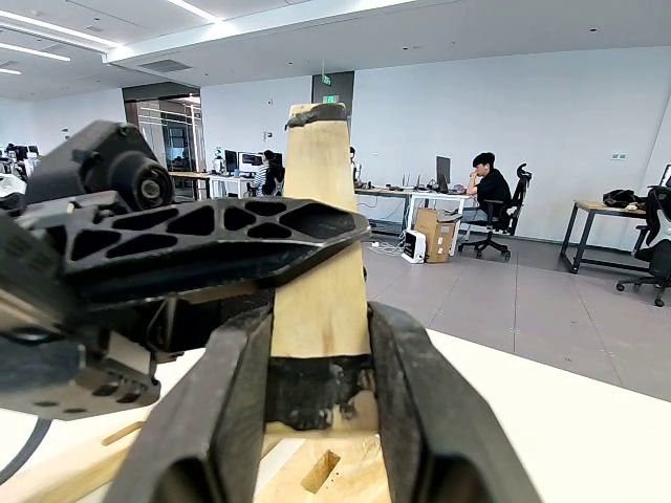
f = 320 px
[request] Range to the leg seen at (321, 309)? Measure in inches.
[reply] 3.6
[request] Say the depth of the spot at pixel (51, 263). Measure in inches.
[reply] 3.5
[request] How far does the camera sit from the spot at pixel (38, 254)? Measure in inches.
[reply] 3.4
